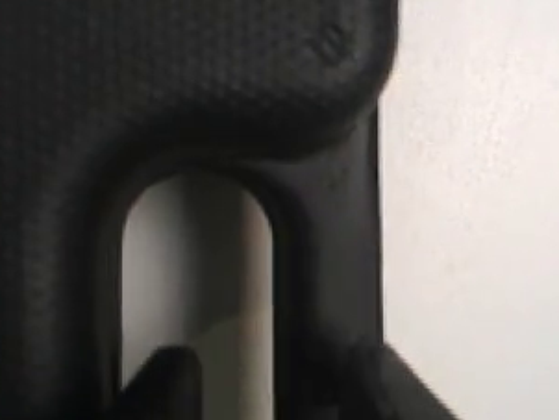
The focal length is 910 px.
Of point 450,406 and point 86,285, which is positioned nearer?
point 86,285

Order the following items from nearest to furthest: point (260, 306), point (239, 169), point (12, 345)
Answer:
1. point (12, 345)
2. point (239, 169)
3. point (260, 306)

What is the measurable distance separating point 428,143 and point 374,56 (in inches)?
2.46

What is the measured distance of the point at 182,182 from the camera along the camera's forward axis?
0.151m

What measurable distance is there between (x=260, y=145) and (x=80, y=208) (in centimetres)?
2.2

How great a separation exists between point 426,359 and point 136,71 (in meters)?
0.089

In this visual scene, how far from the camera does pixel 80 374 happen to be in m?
0.103

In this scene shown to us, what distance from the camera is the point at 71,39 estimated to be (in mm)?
97

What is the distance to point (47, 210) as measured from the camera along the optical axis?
9.9 cm

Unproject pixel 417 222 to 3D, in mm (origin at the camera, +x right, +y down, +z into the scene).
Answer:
(25, 2, 163)

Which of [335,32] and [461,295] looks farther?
[461,295]

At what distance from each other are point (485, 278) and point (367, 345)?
0.179 feet

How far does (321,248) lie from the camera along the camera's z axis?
0.392 feet

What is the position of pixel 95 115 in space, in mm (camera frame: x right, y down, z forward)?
(-20, -10, 98)

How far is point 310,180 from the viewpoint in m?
0.118

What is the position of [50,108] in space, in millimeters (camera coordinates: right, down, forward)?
(-24, -11, 97)

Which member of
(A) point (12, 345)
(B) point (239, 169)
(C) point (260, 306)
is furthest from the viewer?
(C) point (260, 306)

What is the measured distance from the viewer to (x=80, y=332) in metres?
0.103

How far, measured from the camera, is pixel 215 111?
100mm

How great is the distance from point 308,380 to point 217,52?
47 millimetres

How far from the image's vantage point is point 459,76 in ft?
0.533

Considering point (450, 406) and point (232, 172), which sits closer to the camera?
point (232, 172)
